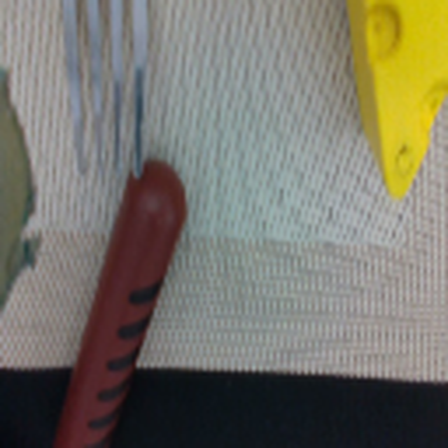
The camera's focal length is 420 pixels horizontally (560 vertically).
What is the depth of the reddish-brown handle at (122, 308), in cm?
13.5
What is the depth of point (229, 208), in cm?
14.3
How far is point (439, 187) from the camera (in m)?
0.14
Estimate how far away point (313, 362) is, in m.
0.17
